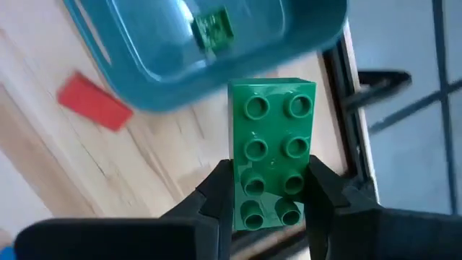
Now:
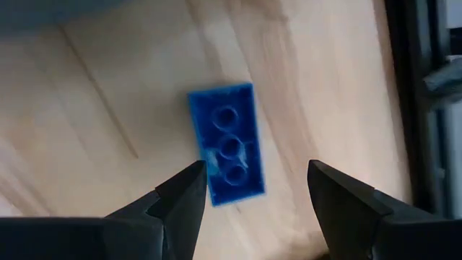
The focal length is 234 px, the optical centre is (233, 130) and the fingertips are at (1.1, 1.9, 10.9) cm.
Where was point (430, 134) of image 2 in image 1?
[350, 127]
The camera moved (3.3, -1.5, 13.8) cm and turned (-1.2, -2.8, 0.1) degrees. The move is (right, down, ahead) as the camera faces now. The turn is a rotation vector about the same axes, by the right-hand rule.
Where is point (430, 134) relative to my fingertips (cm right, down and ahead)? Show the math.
In image 1: (350, 127)
Lens distortion: small
Without the rotation = (350, 127) rotated by (1.2, 2.8, -0.1) degrees = (365, 122)
Shift in x = 365 - 430 = -65 px
Pixels from centre = 365 - 233 = 132 px
Depth = (focal length × move right - pixels from centre × move ahead) / shift = (234 × 3.3 - 132 × 13.8) / (-65) = (772.2 - 1821.6) / (-65) = -1049.4 / (-65) = 16.1 cm
Right of the camera ≈ 13.7 cm
Down from the camera ≈ 0.3 cm
Offset = (right, down, depth) - fingertips = (13.7, 0.3, 16.1) - (1.1, 1.9, 10.9) = (12.6, -1.6, 5.2) cm
Is that point where the fingertips would close? no
